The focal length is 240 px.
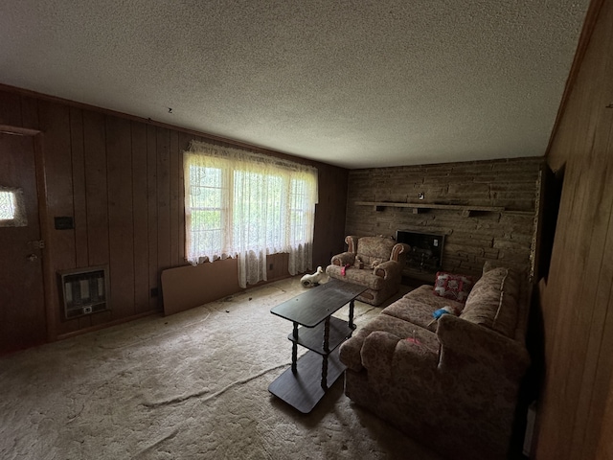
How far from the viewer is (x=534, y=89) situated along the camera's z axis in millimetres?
1566

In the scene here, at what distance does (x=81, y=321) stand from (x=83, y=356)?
498 millimetres

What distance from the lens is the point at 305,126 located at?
2600mm

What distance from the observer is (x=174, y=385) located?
6.02 ft

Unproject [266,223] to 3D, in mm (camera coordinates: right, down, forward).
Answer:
(-651, -102, 3848)

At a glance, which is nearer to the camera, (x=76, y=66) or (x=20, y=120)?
(x=76, y=66)

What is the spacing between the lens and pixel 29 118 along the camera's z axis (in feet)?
6.67

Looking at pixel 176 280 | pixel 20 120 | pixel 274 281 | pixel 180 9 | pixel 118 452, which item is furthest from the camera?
pixel 274 281

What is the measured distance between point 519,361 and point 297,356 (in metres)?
1.65

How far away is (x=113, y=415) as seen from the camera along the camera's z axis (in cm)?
157

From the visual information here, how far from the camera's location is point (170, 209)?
9.56ft

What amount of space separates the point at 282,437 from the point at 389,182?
14.7 feet

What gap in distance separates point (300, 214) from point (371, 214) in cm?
169

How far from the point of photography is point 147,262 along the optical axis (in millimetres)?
2797

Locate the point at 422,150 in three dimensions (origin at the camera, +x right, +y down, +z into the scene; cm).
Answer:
(169, -115, 341)

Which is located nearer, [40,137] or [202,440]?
[202,440]

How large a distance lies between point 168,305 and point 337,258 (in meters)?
2.59

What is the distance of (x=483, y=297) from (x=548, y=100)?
151cm

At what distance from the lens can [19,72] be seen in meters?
1.67

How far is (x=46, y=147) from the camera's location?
83.5 inches

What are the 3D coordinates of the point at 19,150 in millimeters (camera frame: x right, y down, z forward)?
(-2486, -685, 2037)

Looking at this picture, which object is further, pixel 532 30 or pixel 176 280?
pixel 176 280

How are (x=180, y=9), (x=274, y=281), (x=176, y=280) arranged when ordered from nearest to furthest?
(x=180, y=9) < (x=176, y=280) < (x=274, y=281)
